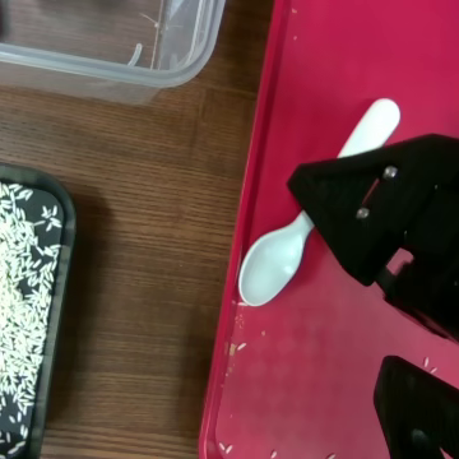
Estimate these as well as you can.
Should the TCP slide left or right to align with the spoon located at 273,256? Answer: right
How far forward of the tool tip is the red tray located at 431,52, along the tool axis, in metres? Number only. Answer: 0.229
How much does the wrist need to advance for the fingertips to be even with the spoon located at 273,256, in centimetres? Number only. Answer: 15.6
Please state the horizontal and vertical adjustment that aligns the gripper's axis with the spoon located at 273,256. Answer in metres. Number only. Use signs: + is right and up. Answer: 0.059, -0.057
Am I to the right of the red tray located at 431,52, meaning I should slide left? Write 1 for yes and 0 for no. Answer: 0
